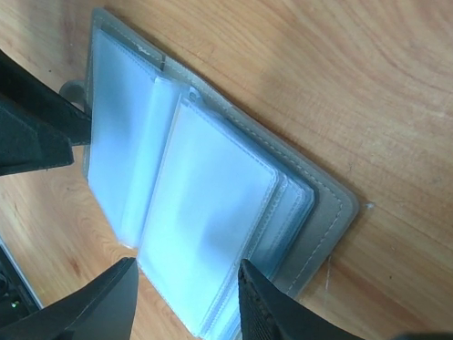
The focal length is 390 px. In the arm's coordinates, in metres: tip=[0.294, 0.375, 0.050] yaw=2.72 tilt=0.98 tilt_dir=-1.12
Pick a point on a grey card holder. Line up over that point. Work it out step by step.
Grey card holder: at (335, 207)
Spot straight below the gripper: (216, 256)
Offset right in the image: about 0.045 m
Offset up in the image: about 0.029 m
Image right, in the arm's axes = (cos(yaw), sin(yaw)) = (cos(2.72), sin(2.72)) = (-0.912, 0.409)
Image up, in the arm's axes = (-sin(yaw), cos(yaw)) = (-0.409, -0.912)
Move = offset right * image right + offset up * image up = 0.045 * (-0.912, 0.409) + 0.029 * (-0.409, -0.912) = (-0.053, -0.008) m
Target = tip + move = (0.294, 0.375) + (-0.053, -0.008) = (0.241, 0.367) m
Distance to move = sqrt((-0.053)^2 + (-0.008)^2) = 0.054 m
Lined up already (within 0.02 m)? 0.054 >= 0.02, so no
